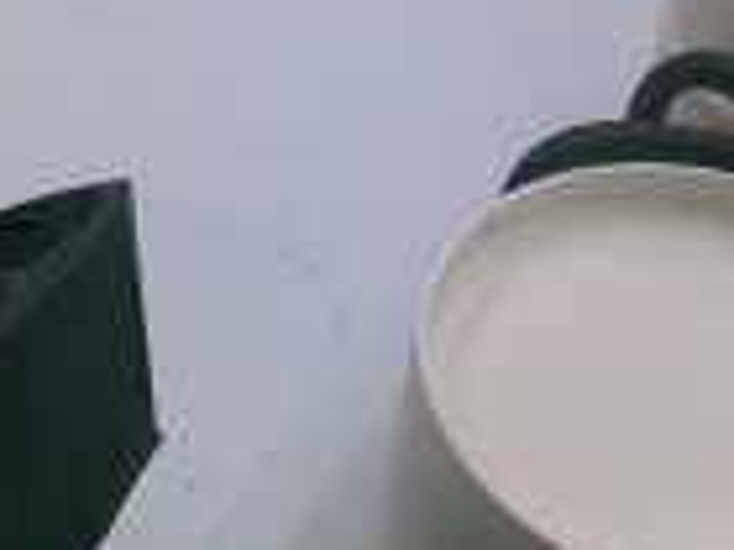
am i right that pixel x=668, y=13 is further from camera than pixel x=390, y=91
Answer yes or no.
No.
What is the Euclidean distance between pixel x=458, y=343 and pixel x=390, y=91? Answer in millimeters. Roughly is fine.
261 mm.
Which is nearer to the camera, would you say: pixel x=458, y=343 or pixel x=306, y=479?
Pixel x=458, y=343.
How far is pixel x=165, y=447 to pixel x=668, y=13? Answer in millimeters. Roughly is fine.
151 mm.
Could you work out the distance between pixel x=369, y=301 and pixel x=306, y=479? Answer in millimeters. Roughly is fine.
56 mm.
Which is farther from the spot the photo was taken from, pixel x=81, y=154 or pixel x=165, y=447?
Pixel x=81, y=154.
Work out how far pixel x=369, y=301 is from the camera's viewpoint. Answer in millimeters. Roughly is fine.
300 mm.
